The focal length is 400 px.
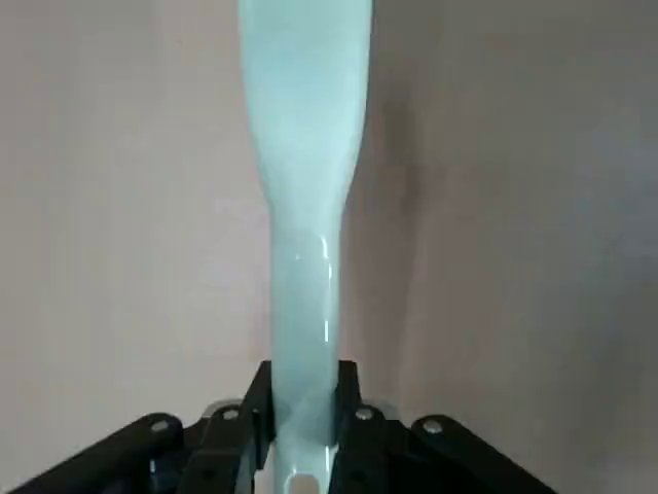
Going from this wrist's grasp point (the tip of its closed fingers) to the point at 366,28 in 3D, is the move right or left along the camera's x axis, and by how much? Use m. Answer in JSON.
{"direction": "right", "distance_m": 0.018}

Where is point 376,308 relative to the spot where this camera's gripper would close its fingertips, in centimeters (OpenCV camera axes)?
(4.6, -0.5, 17.1)

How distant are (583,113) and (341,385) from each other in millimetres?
266

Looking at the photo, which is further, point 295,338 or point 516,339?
point 516,339

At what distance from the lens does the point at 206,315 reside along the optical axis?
33.6 cm

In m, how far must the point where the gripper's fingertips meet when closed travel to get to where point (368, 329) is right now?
0.183

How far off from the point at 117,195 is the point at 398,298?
23.6 cm

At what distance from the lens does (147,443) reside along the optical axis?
0.096 meters

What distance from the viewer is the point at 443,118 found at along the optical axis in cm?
28.1

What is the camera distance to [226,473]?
0.079m

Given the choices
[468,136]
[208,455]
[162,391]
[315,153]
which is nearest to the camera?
[208,455]

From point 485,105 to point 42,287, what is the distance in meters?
0.383

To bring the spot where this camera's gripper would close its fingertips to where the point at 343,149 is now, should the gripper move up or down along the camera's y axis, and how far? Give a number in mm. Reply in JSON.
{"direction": "up", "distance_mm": 81}

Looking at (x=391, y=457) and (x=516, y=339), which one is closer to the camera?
(x=391, y=457)

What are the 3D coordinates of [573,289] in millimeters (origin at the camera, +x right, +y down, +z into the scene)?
(192, 29, 314)

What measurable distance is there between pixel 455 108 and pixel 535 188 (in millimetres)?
84

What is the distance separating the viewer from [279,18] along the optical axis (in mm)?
106

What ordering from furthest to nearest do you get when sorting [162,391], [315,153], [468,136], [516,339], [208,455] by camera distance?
[162,391], [516,339], [468,136], [315,153], [208,455]

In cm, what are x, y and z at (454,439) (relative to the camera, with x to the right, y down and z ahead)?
(3.0, 4.6, 9.6)

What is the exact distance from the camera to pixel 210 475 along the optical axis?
77 mm

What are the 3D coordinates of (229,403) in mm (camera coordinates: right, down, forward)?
(-29, 43, 114)

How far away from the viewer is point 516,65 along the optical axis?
0.268 meters

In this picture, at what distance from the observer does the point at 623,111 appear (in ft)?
0.896

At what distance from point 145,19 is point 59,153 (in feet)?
0.398

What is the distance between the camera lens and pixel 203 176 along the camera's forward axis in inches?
11.72

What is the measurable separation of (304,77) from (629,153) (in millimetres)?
279

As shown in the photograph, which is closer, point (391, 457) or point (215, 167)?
point (391, 457)
